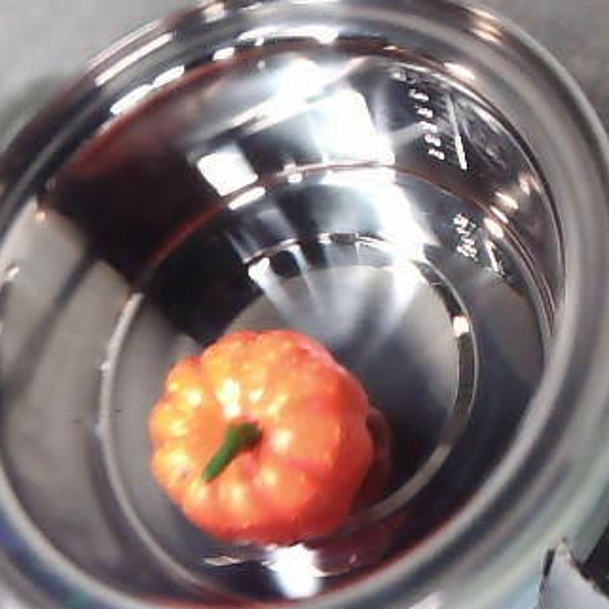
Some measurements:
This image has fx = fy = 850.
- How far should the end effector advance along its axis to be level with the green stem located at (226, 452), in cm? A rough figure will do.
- 14 centimetres.
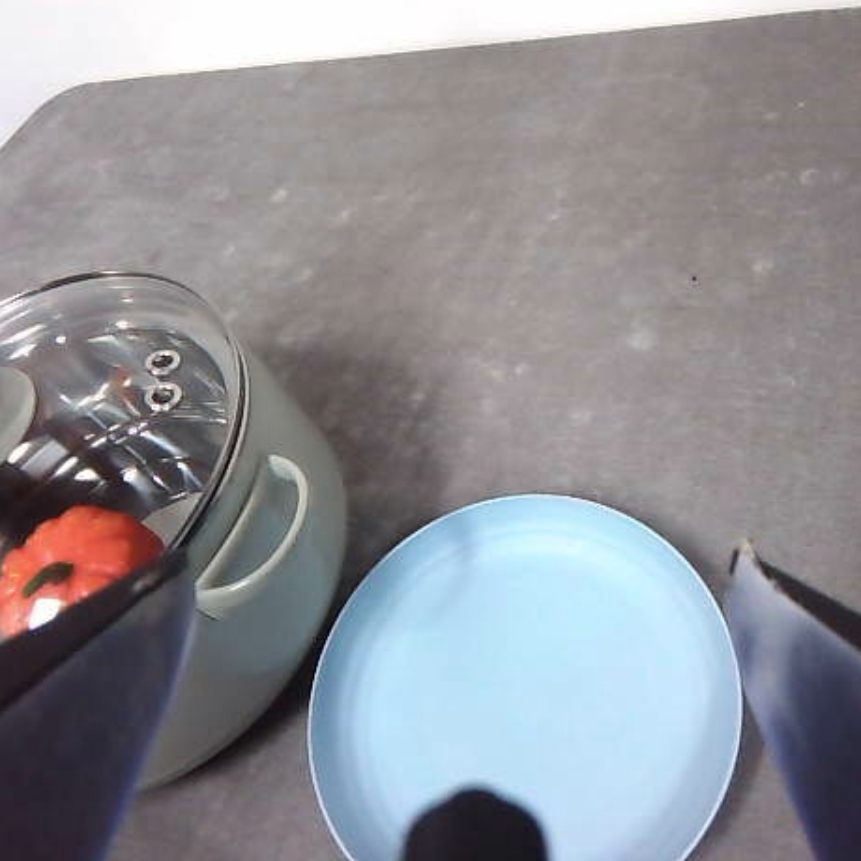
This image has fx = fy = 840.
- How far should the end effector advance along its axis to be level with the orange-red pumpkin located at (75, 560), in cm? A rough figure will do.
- 23 centimetres.
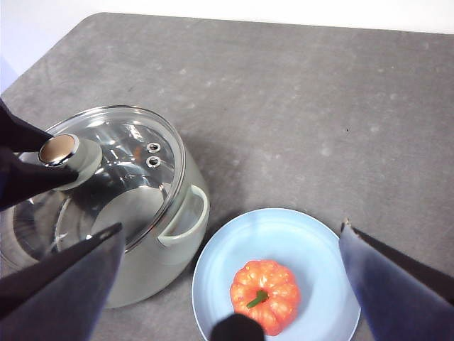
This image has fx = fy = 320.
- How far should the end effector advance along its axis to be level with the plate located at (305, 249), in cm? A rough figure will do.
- 24 centimetres.
